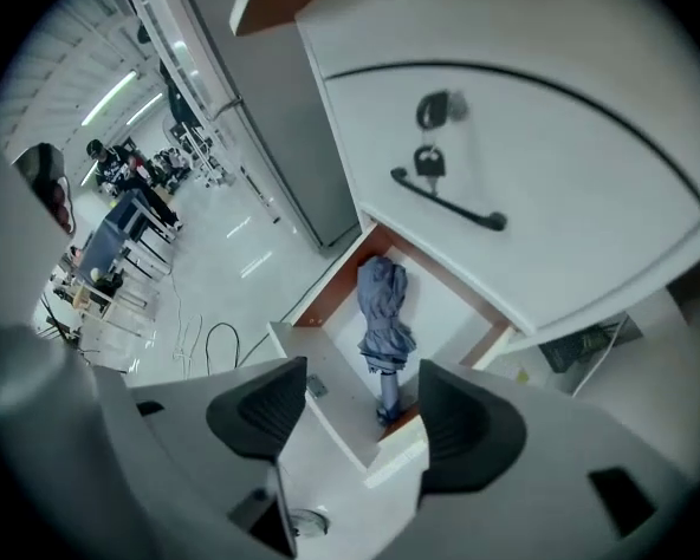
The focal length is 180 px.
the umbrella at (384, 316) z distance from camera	31.7 cm
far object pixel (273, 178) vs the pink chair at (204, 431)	no pink chair in this image
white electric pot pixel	not in this picture
